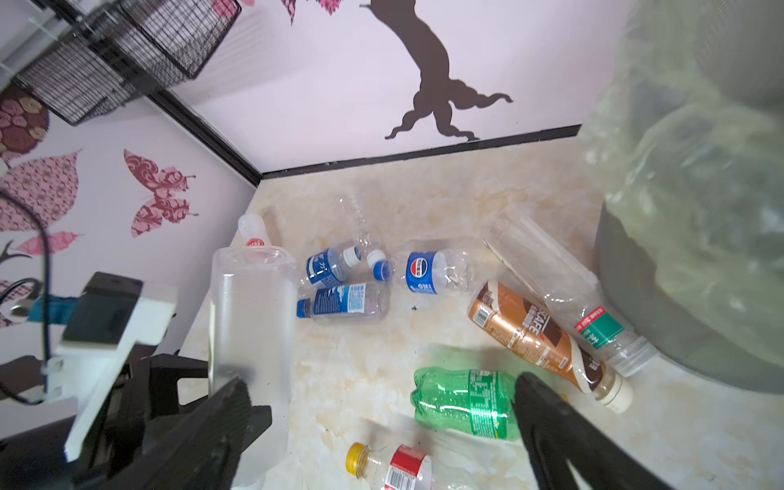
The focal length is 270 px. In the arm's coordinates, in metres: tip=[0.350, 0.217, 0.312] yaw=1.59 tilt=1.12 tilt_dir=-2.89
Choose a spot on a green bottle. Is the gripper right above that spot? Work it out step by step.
Green bottle: at (461, 400)
Spot straight below the gripper: (481, 417)
Offset right in the image ≈ -0.018 m
Offset up in the image ≈ 0.014 m
Image right, in the arm's axes = (cos(yaw), sin(yaw)) = (cos(1.59), sin(1.59)) = (-0.019, 1.000)
Image up, in the arm's axes = (-sin(yaw), cos(yaw)) = (-1.000, -0.019)
Move = offset right × image right + offset up × image up = -0.018 × (-0.019, 1.000) + 0.014 × (-1.000, -0.019) = (-0.014, -0.018) m
Target = tip + move = (0.350, 0.217) + (-0.014, -0.018) = (0.336, 0.199) m
Distance to move = √((-0.014)² + (-0.018)²) = 0.023 m
Lined up (within 0.02 m)? 0.023 ≥ 0.02, so no
